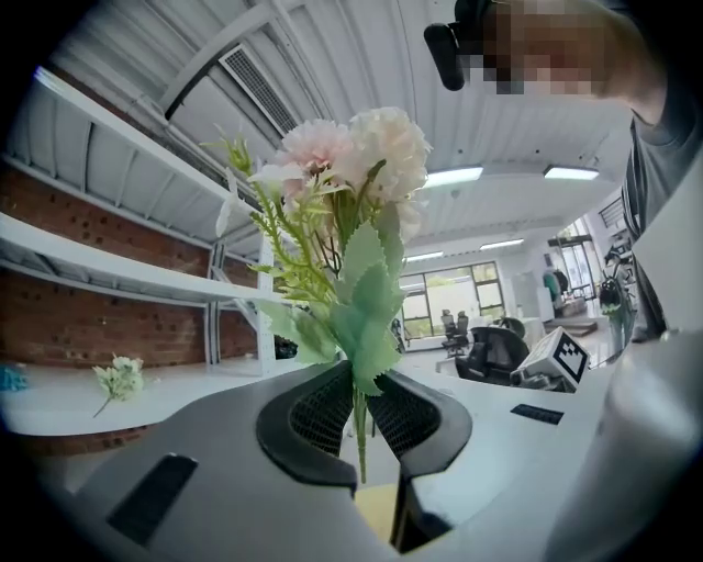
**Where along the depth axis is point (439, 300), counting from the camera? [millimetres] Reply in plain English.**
In camera coordinates, point (439, 300) has a depth of 5240mm.

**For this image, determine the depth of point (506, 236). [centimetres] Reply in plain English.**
In this image, the depth of point (506, 236) is roughly 306.6cm.

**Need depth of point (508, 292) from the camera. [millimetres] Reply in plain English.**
Point (508, 292) has a depth from the camera of 4382mm.

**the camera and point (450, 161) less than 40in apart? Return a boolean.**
False

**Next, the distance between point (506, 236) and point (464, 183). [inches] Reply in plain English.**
The real-world distance between point (506, 236) and point (464, 183) is approximately 90.5in.

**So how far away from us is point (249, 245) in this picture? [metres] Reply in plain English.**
The distance between the lens and point (249, 245) is 1.155m.

